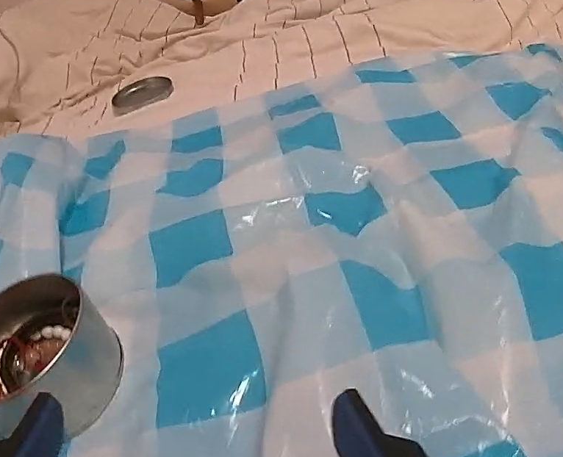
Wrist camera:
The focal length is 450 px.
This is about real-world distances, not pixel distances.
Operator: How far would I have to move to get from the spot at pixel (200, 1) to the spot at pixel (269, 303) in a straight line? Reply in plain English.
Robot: Just about 90.2 centimeters.
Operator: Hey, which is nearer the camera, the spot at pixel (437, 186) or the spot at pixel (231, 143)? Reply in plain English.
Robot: That's the spot at pixel (437, 186).
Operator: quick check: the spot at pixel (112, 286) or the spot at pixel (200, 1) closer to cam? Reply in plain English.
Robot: The spot at pixel (112, 286) is nearer.
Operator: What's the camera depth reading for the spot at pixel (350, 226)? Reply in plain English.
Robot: Roughly 28.6 centimeters from the viewpoint.
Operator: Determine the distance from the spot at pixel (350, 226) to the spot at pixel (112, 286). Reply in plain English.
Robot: Around 16.4 centimeters, point to point.
